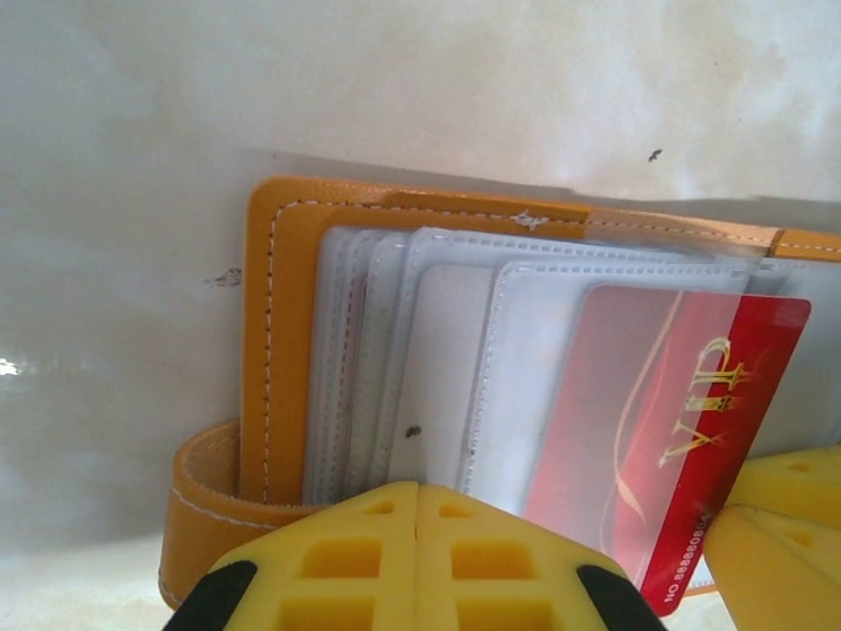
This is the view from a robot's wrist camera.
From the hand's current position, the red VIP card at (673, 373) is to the right.
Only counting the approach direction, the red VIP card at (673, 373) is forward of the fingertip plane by 15 mm.
